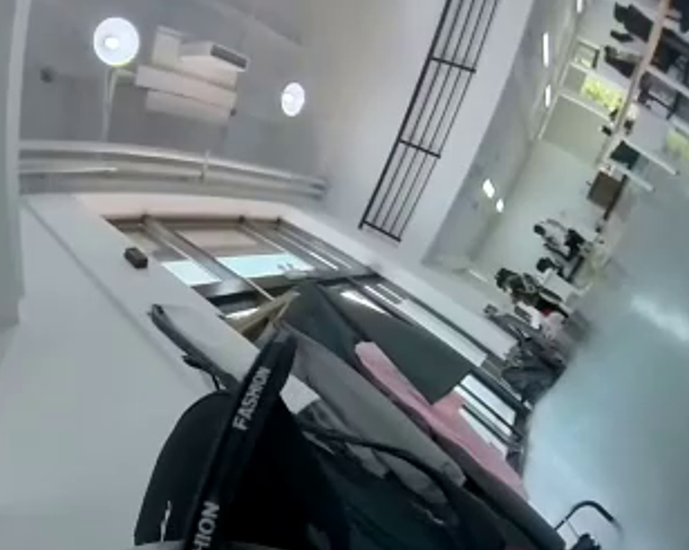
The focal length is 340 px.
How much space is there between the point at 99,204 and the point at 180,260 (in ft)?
4.023

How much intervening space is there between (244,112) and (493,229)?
5.763 metres

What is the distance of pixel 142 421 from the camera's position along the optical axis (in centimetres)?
95.8

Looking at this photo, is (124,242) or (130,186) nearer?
(124,242)

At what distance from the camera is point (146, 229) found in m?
3.571

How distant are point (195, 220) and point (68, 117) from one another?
6.852 feet

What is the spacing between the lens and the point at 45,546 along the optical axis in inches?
16.65

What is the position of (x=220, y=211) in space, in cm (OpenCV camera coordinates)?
(-171.6, -98.5, 481.9)

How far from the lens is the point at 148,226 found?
355.3 cm

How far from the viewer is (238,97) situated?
5.011 metres

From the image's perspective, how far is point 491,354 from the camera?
14.667 ft

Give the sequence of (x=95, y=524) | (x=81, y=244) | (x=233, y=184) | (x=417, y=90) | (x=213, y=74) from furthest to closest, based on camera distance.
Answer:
(x=417, y=90), (x=233, y=184), (x=213, y=74), (x=81, y=244), (x=95, y=524)

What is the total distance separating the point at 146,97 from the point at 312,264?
9.808ft

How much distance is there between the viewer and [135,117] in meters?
3.704

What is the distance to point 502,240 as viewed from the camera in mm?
8132

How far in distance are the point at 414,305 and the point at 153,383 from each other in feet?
13.550

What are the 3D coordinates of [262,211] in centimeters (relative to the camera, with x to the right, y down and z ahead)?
(-126.9, -106.8, 560.5)

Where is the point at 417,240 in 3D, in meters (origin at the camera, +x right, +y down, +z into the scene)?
(1.230, -0.596, 6.245)

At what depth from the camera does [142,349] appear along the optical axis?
128.8 cm

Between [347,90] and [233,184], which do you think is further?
[347,90]

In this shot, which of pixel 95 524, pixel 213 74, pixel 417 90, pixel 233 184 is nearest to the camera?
pixel 95 524

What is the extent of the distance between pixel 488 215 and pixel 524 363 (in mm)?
5110

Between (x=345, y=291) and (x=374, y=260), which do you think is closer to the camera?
(x=345, y=291)
